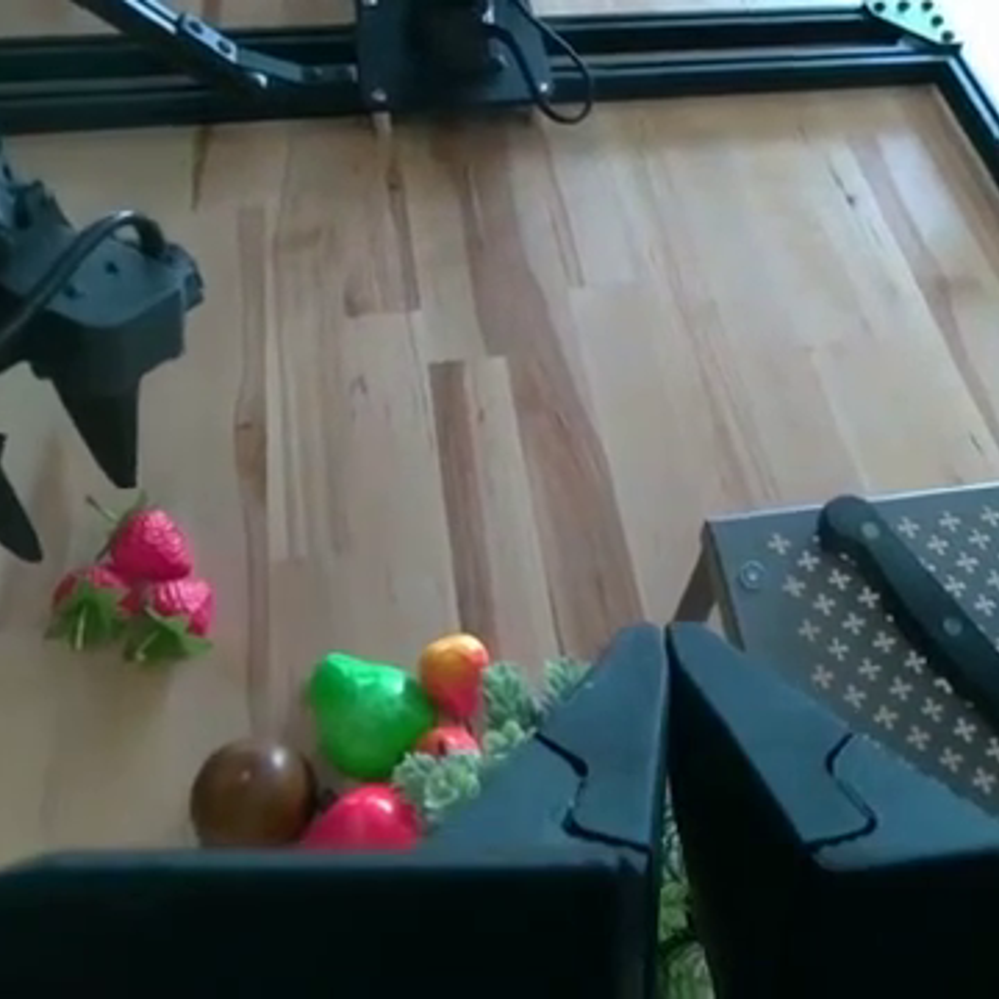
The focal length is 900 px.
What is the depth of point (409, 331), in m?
0.515
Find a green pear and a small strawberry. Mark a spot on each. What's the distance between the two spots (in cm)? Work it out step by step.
Green pear: at (364, 695), depth: about 38.3 cm
Small strawberry: at (148, 556), depth: about 40.3 cm
Gap across the image: about 11.8 cm
Depth gap = 40.3 - 38.3 = 2.0 cm
Total distance = sqrt(gap across the image^2 + depth gap^2) = sqrt(11.8^2 + 2.0^2) = 12.0 cm
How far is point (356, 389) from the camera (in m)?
0.491
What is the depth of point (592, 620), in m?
0.433
